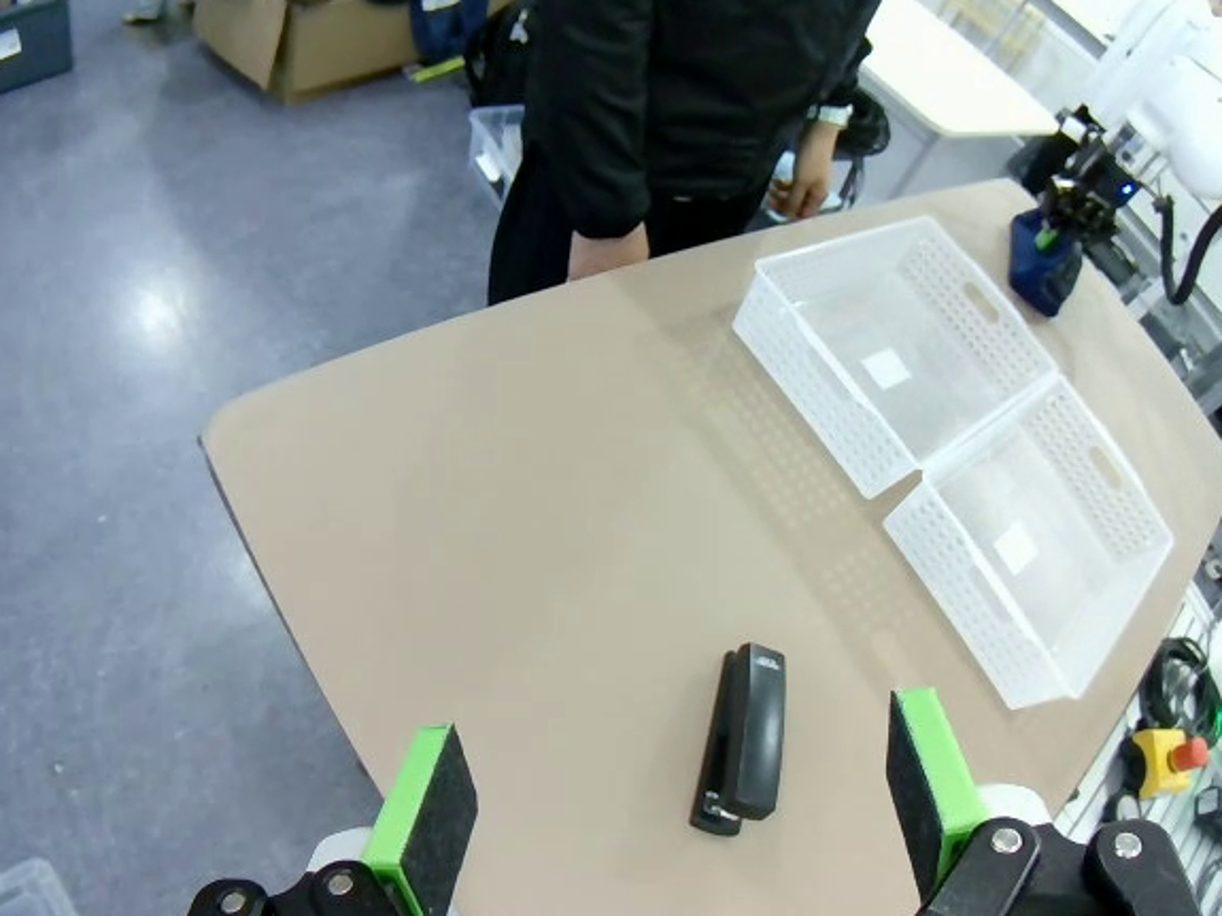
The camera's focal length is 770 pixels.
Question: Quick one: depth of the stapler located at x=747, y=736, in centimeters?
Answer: It's 43 cm away.

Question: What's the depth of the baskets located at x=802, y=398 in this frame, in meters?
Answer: 0.62 m from the camera.

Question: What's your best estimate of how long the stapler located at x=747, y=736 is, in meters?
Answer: close to 0.12 m

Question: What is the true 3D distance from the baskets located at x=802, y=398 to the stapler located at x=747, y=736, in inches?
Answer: Best guess: 12 in.

